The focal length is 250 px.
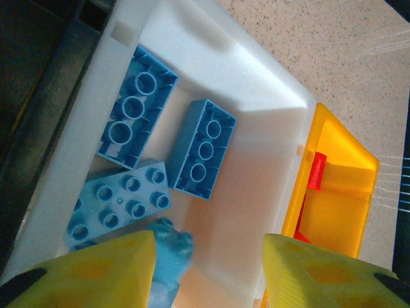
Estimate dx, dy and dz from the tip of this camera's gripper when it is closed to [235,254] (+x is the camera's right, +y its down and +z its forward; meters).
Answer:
(0.017, 0.027, 0.058)

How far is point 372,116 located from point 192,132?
1.179 feet

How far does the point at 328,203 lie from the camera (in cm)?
23.7

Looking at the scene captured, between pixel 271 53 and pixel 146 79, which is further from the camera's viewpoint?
pixel 271 53

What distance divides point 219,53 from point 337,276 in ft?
0.333

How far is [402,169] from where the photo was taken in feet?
1.654

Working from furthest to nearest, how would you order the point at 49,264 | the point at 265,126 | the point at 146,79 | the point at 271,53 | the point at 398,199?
1. the point at 398,199
2. the point at 271,53
3. the point at 265,126
4. the point at 146,79
5. the point at 49,264

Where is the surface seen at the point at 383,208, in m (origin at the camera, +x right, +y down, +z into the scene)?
(0.333, 0.103, 0.460)

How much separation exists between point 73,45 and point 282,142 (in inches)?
4.65

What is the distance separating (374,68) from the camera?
381 mm

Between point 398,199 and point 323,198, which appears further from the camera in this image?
point 398,199

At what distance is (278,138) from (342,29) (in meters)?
0.256

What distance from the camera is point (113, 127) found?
5.31 inches

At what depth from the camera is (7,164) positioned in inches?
2.69

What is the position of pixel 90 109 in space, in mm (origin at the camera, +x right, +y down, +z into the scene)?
(-36, -14, 78)

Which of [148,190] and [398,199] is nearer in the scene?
[148,190]

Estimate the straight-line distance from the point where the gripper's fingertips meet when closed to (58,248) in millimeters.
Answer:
50

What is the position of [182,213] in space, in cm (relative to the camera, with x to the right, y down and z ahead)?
(-1.7, 4.6, 19.2)

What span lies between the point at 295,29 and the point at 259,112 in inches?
5.80

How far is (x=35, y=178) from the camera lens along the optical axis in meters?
0.071

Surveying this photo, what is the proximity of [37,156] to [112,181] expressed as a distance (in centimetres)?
6.9

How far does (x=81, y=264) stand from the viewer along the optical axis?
0.067 metres

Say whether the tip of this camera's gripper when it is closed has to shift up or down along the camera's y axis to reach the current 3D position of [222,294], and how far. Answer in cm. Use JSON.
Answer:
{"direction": "down", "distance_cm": 5.0}

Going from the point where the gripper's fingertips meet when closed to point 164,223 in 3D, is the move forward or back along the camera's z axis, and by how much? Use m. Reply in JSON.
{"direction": "forward", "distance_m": 0.064}

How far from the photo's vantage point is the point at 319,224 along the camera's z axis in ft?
0.776

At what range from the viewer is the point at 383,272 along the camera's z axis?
63 mm

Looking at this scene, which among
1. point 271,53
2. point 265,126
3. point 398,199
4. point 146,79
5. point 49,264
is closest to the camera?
point 49,264
